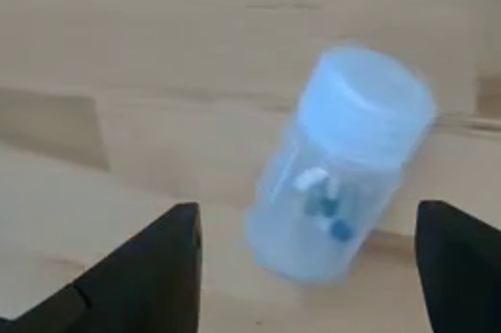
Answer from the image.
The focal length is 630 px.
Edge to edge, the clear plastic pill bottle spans 3.6 centimeters.
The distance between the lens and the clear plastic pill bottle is 17.1 centimeters.
